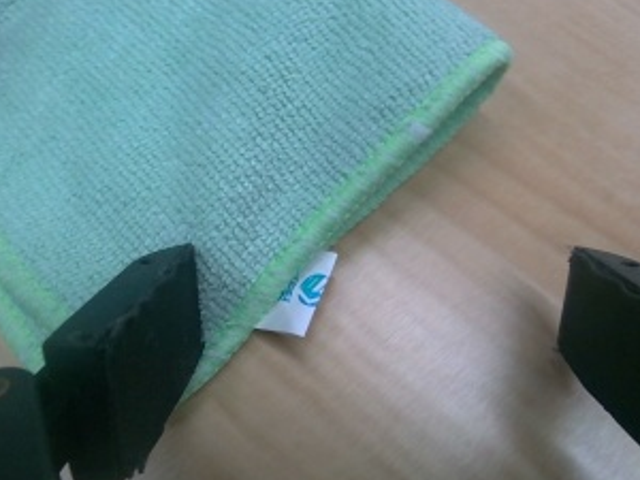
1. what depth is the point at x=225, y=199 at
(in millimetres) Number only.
96
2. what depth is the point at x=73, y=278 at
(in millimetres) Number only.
98
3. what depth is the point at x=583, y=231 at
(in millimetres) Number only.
112
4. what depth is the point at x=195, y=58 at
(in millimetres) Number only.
105
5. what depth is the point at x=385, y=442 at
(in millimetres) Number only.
95
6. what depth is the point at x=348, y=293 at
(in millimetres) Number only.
108
